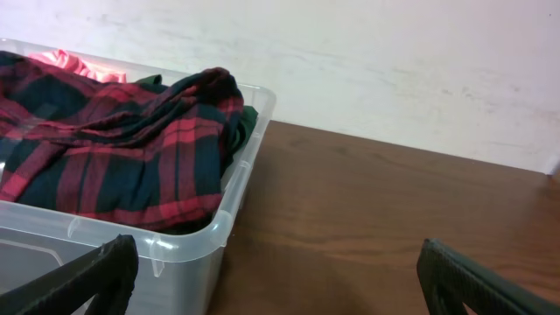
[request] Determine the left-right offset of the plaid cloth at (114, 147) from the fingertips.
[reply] left: 0.135 metres
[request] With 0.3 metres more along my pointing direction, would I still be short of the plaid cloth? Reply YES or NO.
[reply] NO
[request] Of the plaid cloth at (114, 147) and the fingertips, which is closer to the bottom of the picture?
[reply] the fingertips
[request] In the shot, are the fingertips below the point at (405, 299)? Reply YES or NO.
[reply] NO
